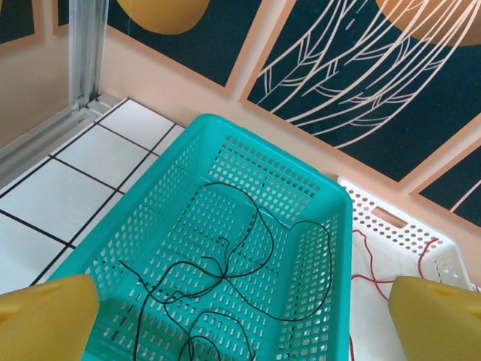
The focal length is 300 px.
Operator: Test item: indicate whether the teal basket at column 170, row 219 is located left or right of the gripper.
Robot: Left
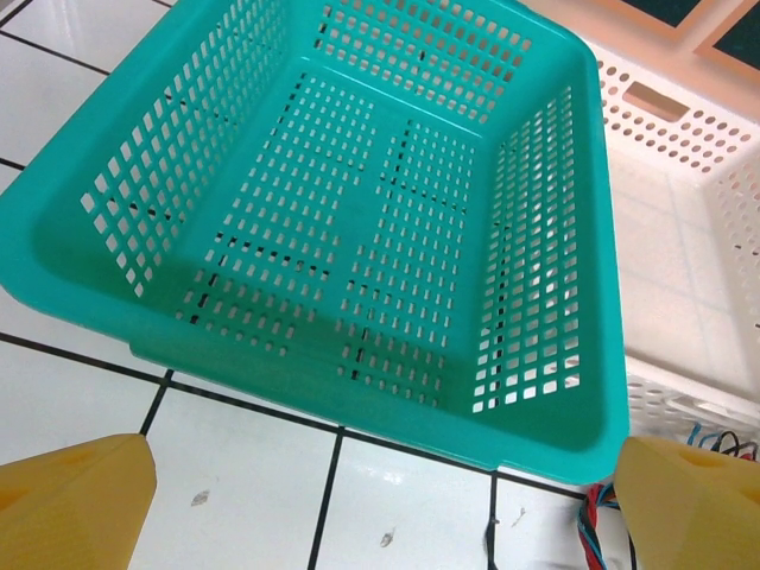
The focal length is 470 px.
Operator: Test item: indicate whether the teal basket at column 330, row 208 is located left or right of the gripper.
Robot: Left
